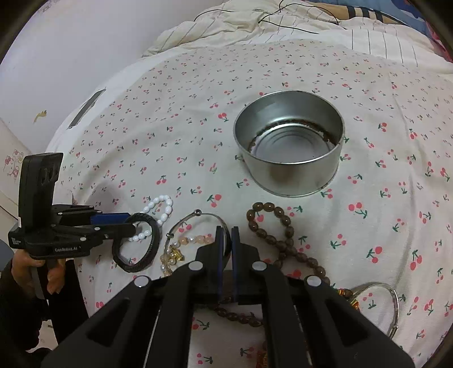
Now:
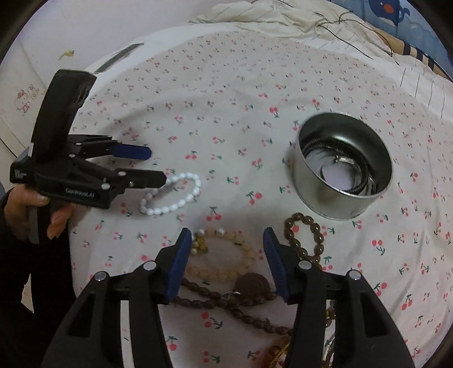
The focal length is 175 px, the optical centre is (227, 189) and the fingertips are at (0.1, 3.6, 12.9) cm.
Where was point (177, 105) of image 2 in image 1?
[141, 139]
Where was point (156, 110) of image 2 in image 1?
[126, 148]
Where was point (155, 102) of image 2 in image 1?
[123, 141]
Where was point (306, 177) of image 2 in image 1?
[256, 165]
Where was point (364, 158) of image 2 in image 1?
[318, 126]
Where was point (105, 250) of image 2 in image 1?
[105, 279]
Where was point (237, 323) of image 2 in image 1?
[223, 321]
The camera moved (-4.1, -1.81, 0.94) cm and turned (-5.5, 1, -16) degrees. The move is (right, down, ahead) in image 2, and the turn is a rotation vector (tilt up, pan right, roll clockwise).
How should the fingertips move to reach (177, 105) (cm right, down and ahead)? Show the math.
In image 1: (141, 139)
Lens distortion: too large to triangulate
Depth by eye ≈ 25.1 cm
Right of the camera ≈ -8.2 cm
Down from the camera ≈ -13.6 cm
Offset = (right, down, depth) − fingertips = (-8.2, -13.6, 25.1) − (0.1, 3.6, 12.9) = (-8.3, -17.2, 12.2) cm
Between the fingers? no
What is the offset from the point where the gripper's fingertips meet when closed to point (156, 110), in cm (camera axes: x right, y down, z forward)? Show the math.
In image 1: (126, 148)
Lens distortion: too large to triangulate
Depth by eye ≈ 25.0 cm
Right of the camera ≈ -11.7 cm
Down from the camera ≈ -13.1 cm
Offset = (right, down, depth) − fingertips = (-11.7, -13.1, 25.0) − (0.1, 3.6, 12.9) = (-11.8, -16.7, 12.1) cm
Between the fingers? no
